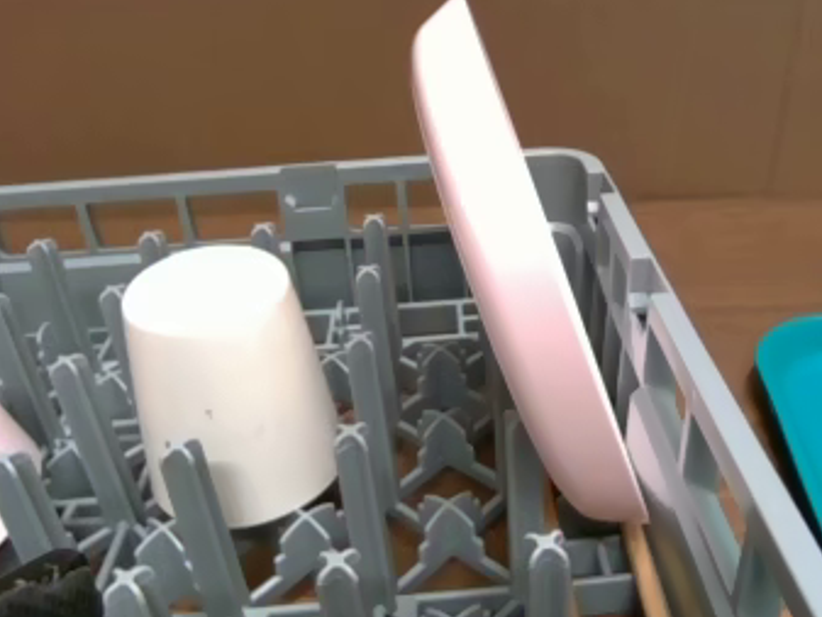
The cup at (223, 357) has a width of 6.3 centimetres.
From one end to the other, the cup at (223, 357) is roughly 10.1 centimetres.
